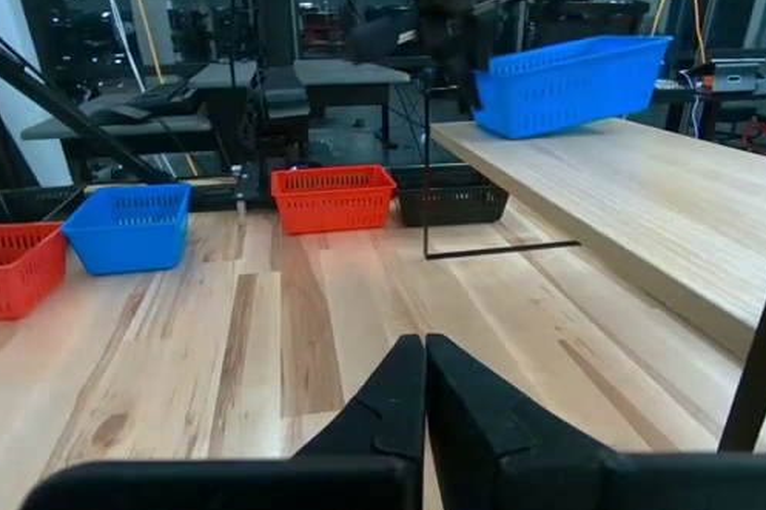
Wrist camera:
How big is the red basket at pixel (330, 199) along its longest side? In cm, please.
14.3 cm
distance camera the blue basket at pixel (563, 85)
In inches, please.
16.4 in
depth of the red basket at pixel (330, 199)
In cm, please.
63.1 cm
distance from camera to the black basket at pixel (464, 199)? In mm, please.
658 mm
